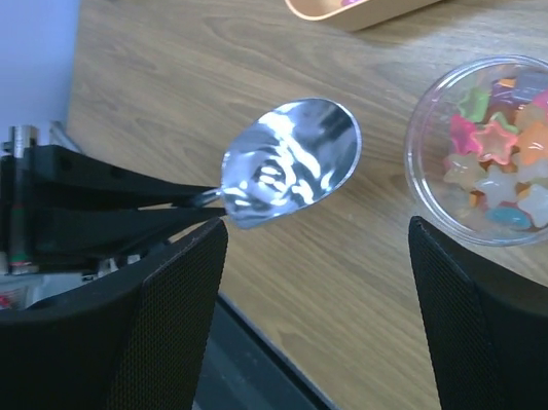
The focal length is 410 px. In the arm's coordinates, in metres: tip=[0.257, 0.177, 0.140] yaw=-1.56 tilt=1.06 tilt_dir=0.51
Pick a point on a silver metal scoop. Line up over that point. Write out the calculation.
Silver metal scoop: pixel (300, 151)
Going straight down, the gripper lands at: (456, 203)
Error right in the picture ≈ -0.043 m
Error up in the picture ≈ 0.030 m
Picture right, in the arm's axes = (cos(yaw), sin(yaw)) = (cos(-1.56), sin(-1.56)) = (0.011, -1.000)
Picture up, in the arm's axes = (-sin(yaw), cos(yaw)) = (1.000, 0.011)
Move = error right × picture right + error up × picture up = -0.043 × (0.011, -1.000) + 0.030 × (1.000, 0.011) = (0.030, 0.043) m
Target = tip + move = (0.257, 0.177) + (0.030, 0.043) = (0.287, 0.220) m
Length of the move = √(0.030² + 0.043²) = 0.052 m
Lined up already (within 0.02 m)? 0.052 ≥ 0.02, so no
